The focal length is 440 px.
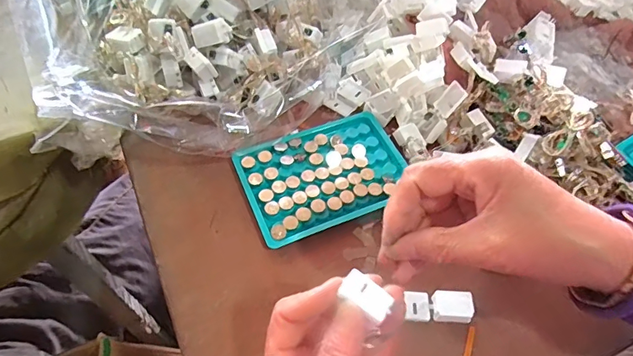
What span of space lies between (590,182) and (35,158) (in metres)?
0.44

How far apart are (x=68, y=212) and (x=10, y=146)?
13.2cm

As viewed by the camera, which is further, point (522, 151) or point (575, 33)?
point (575, 33)

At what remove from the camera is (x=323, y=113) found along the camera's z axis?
41.2 cm

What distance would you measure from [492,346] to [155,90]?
318 mm

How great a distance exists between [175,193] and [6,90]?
0.17 m

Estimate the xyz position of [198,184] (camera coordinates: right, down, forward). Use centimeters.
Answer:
(-9.7, 0.6, 36.6)

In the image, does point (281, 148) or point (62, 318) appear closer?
point (281, 148)

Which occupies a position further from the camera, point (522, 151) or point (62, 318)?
point (62, 318)

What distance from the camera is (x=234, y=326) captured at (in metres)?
0.30

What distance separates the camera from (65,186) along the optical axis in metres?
0.43

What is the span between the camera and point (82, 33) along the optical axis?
470 mm

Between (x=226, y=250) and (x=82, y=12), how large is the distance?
0.33 m

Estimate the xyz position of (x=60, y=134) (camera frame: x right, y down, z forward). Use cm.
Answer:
(-20.0, -3.4, 34.8)

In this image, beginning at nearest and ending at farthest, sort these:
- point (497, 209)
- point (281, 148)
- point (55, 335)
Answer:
1. point (497, 209)
2. point (281, 148)
3. point (55, 335)

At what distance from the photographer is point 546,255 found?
21.9cm

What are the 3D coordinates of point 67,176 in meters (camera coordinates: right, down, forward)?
(-0.243, -0.001, 0.435)

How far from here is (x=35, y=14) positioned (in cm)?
42.9

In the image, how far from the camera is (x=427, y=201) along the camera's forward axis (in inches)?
10.01

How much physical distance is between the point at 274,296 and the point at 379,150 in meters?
0.15

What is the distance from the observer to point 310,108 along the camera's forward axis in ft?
1.30

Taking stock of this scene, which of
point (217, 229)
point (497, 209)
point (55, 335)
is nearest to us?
point (497, 209)

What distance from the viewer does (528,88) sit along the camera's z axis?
0.36 metres
